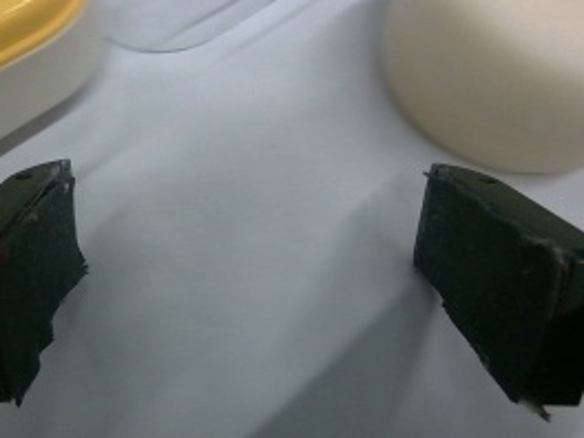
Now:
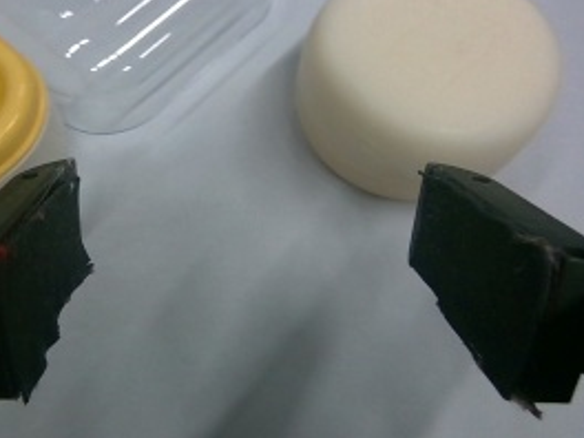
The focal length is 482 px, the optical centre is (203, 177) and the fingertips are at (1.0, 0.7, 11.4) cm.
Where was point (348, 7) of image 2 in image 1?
out of view
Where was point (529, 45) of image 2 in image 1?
out of view
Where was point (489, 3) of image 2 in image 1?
out of view
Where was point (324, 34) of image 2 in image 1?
out of view
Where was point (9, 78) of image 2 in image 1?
out of view
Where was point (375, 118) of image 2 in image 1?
[500, 43]
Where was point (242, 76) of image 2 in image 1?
[317, 11]
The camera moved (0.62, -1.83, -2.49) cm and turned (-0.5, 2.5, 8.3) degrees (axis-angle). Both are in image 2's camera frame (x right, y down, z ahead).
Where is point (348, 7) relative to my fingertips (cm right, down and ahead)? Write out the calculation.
Same point in image 1: out of view, so can't triangulate
Depth ≈ 12.7 cm
Right of the camera = (x - centre x) · depth / focal length = (348 - 203) · 12.7 / 482 = 3.8 cm
Down from the camera = (y - centre y) · depth / focal length = (7 - 177) · 12.7 / 482 = -4.5 cm
Offset = (right, down, depth) - fingertips = (3.8, -4.5, 12.7) - (1.0, 0.7, 11.4) = (2.8, -5.2, 1.3) cm
Would closing now pinch that exact spot? no
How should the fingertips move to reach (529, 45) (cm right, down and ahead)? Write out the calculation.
Same point in image 1: out of view, so can't triangulate
Depth ≈ 12.0 cm
Right of the camera = (x - centre x) · depth / focal length = (529 - 203) · 12.0 / 482 = 8.1 cm
Down from the camera = (y - centre y) · depth / focal length = (45 - 177) · 12.0 / 482 = -3.3 cm
Offset = (right, down, depth) - fingertips = (8.1, -3.3, 12.0) - (1.0, 0.7, 11.4) = (7.1, -4.0, 0.6) cm
Would closing now pinch that exact spot? no
